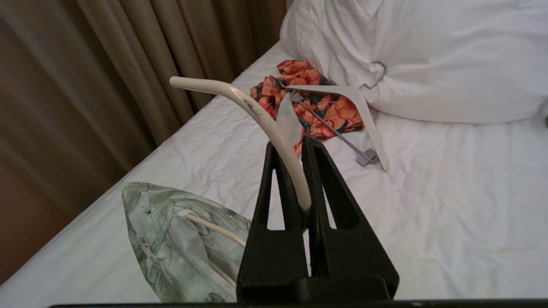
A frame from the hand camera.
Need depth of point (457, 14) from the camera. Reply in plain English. It's about 0.63 m away.
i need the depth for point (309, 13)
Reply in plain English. Maybe 0.96 m.
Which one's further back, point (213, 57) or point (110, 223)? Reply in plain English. Farther: point (213, 57)
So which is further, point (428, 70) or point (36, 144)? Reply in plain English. Point (36, 144) is more distant.
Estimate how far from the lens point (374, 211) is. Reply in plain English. I'd say 0.61 m.
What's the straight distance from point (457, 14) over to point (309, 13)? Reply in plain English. They're about 0.48 m apart.
